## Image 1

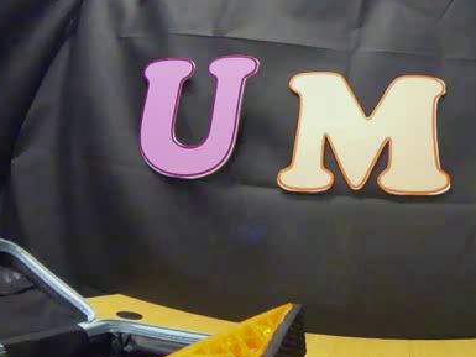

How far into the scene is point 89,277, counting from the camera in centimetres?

89.9 cm.

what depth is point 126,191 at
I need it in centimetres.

91.7 cm.

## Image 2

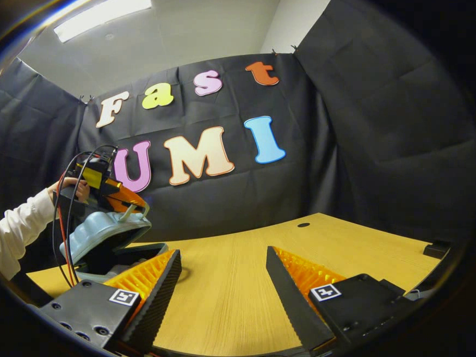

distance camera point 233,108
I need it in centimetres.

97.9 cm.

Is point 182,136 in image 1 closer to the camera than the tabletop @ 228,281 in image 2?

No.

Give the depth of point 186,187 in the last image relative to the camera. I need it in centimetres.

87.5 cm.

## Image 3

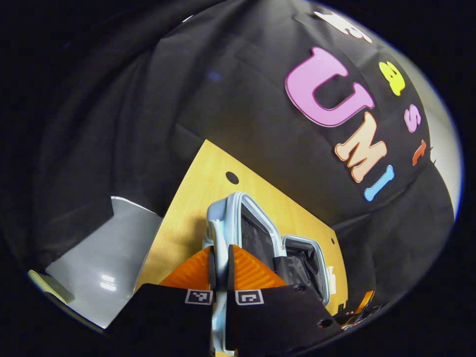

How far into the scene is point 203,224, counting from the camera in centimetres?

31.4 cm.

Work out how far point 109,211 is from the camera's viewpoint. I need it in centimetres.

62.5 cm.

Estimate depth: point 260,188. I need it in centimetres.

62.2 cm.

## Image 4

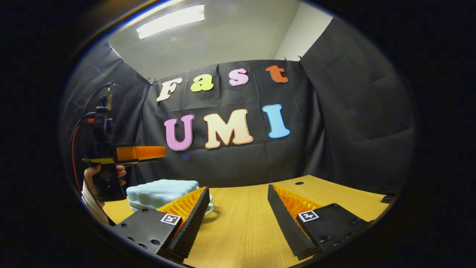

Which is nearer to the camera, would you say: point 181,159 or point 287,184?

Point 287,184.

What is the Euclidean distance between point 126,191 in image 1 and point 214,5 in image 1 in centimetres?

57.7 cm.

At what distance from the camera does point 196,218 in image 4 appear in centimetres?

8.0 cm.

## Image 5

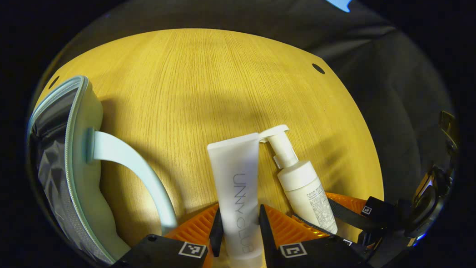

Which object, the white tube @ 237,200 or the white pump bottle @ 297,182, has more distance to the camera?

The white pump bottle.

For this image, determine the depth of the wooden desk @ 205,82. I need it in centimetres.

21.8 cm.

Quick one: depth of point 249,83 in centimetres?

24.7 cm.

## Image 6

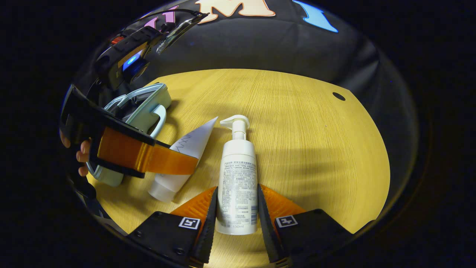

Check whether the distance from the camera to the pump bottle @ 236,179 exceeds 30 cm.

No.

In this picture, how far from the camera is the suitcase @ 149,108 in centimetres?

18.6 cm.

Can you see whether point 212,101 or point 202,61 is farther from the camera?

Point 202,61.

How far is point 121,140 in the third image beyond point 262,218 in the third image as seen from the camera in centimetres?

19.9 cm.

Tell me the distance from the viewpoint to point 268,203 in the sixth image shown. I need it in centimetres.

9.3 cm.

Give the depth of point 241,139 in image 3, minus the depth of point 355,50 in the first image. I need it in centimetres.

-26.8 cm.

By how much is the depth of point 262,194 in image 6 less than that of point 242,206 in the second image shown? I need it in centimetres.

75.0 cm.

